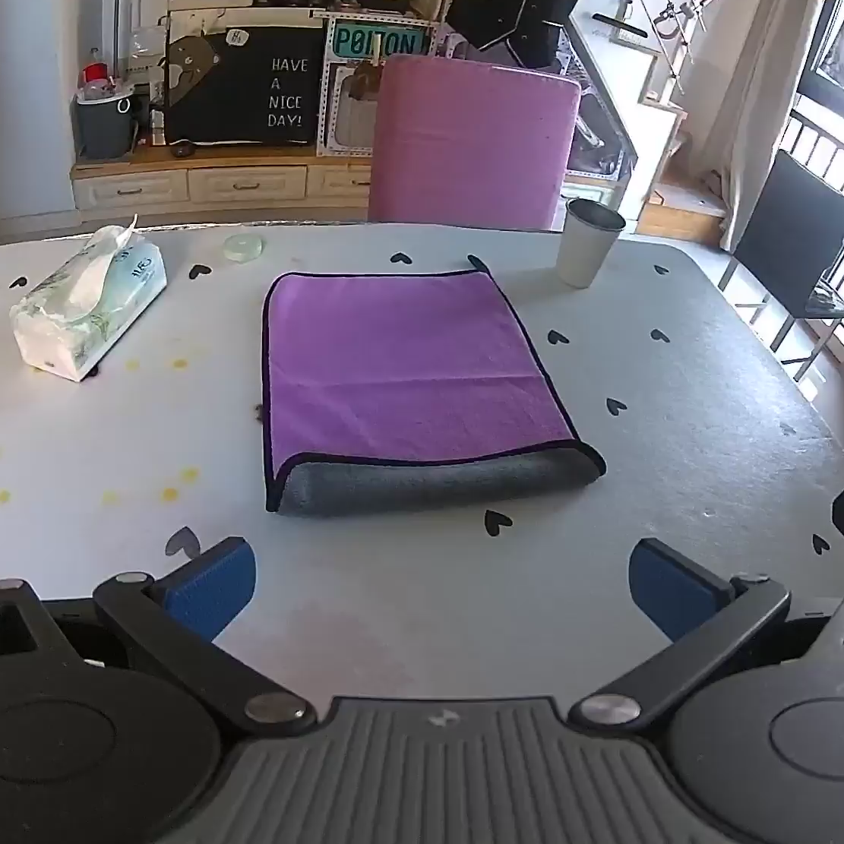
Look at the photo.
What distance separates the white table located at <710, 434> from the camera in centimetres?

58.9 cm

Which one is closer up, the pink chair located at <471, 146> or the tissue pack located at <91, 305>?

the tissue pack

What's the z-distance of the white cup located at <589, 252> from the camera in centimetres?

69.6 cm

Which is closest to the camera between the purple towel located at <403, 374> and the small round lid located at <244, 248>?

the purple towel

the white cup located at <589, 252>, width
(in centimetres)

6.6 cm

